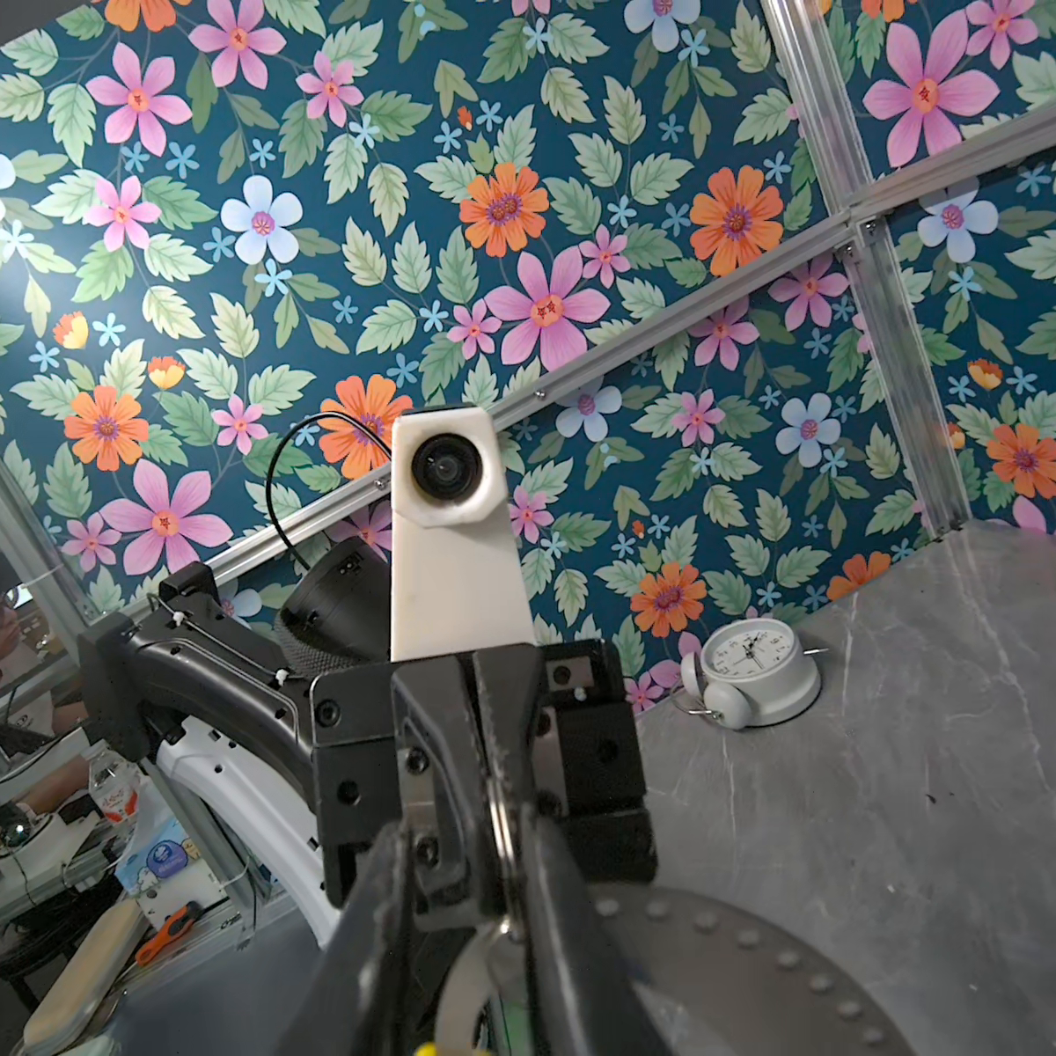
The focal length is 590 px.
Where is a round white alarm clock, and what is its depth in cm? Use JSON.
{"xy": [755, 679], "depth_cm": 61.3}
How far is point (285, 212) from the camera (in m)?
0.67
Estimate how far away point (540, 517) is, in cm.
75.7
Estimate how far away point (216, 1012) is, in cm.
62.1
